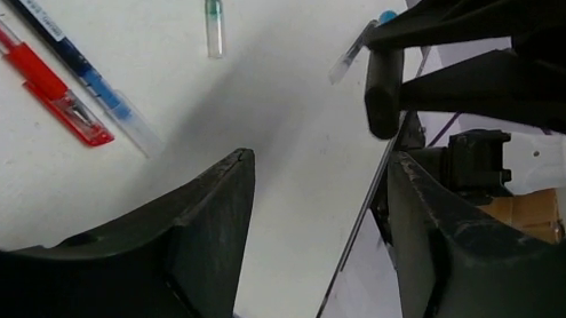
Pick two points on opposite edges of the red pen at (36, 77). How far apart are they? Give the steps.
Real size: about 1.4 cm
Edges: (26, 88), (47, 67)
Size in pixels = sqrt((47 - 26)^2 + (88 - 67)^2) = 30 px
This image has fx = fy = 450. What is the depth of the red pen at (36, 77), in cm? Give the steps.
Distance from the camera = focal length * real size / size in pixels = 450 * 1.4 / 30 = 21.0 cm
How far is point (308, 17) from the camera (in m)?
0.446
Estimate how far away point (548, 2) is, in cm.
15.9
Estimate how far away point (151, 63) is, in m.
0.281
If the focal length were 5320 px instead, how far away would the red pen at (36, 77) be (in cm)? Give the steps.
Distance from the camera = focal length * real size / size in pixels = 5320 * 1.4 / 30 = 248.3 cm
